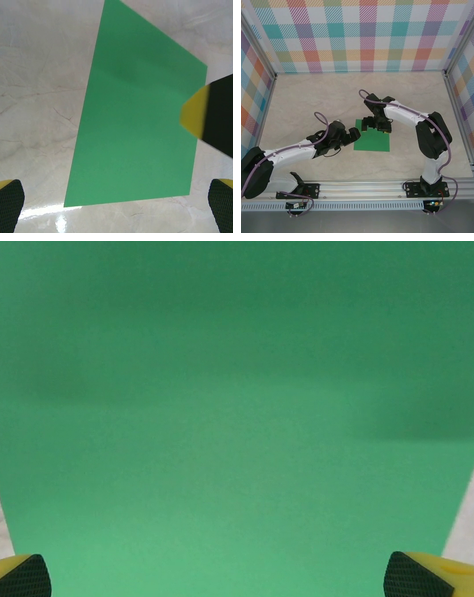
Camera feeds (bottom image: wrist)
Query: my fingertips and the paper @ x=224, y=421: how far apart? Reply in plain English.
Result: Close to 0.054 m.
